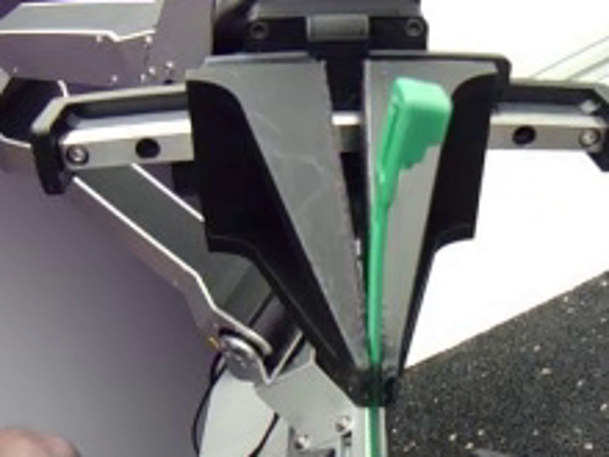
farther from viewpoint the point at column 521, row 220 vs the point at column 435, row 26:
The point at column 435, row 26
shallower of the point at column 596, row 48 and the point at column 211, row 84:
The point at column 211, row 84
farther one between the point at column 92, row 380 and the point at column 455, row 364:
The point at column 92, row 380
